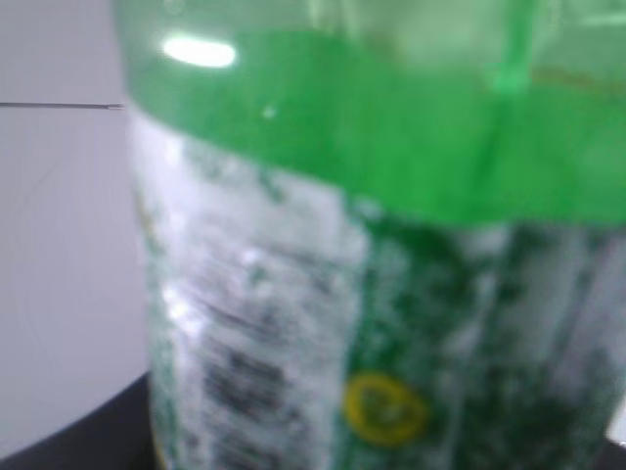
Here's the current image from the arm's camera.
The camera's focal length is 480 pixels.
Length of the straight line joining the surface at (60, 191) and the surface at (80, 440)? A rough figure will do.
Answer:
35 cm.
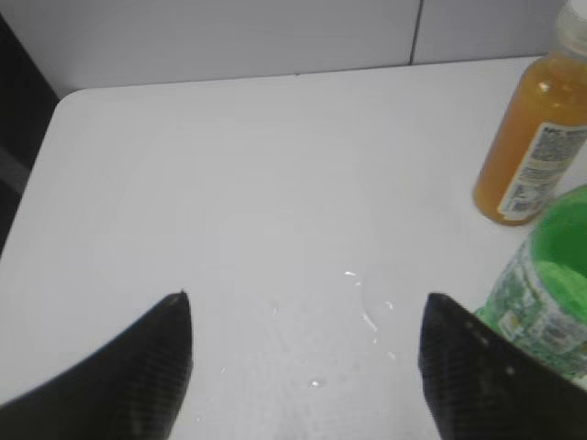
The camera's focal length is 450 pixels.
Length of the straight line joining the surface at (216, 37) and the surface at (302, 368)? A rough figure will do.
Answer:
33 cm.
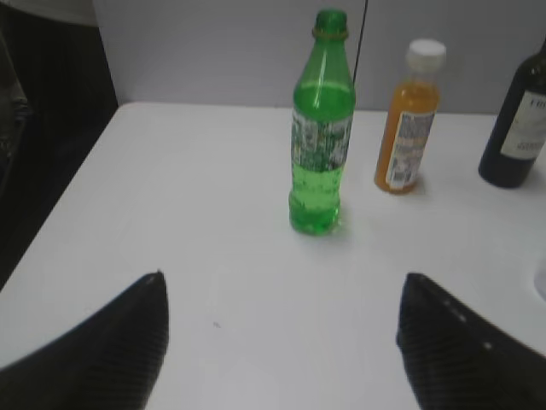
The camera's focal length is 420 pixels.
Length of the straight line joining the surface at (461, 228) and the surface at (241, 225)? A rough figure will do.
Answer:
26 cm.
